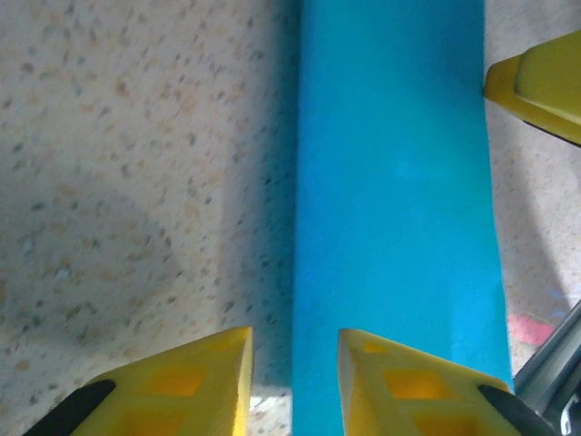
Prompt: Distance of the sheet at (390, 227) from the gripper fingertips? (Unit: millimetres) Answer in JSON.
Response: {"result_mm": 70}

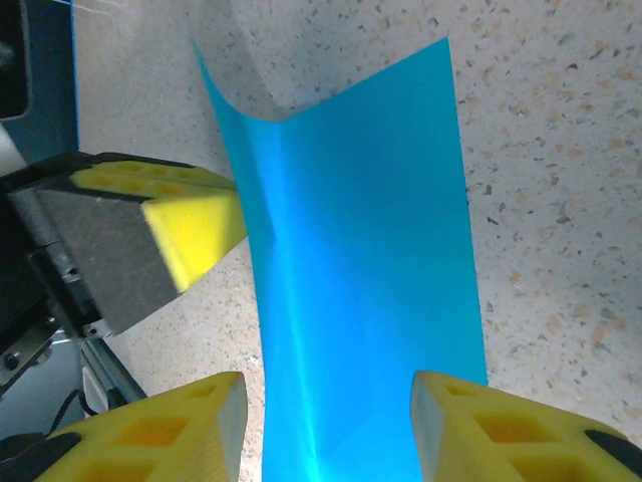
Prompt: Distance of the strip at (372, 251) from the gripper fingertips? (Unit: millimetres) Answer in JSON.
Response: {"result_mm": 83}

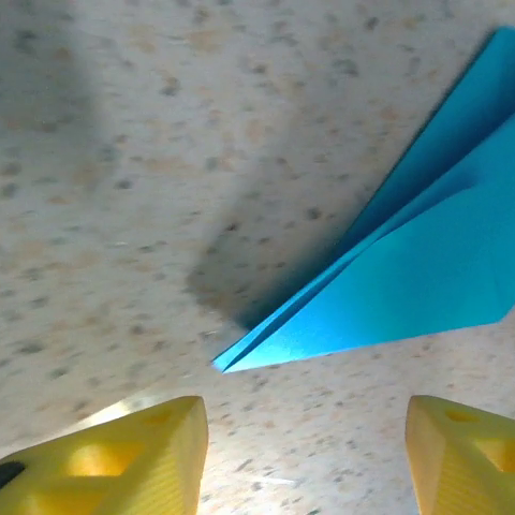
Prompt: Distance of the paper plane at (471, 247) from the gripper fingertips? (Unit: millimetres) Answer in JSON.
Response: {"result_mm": 84}

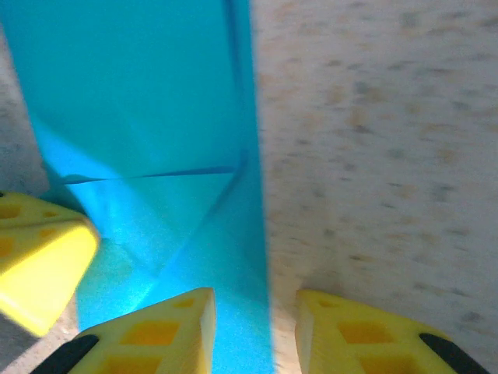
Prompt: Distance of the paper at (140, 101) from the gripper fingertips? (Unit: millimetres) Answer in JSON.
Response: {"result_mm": 74}

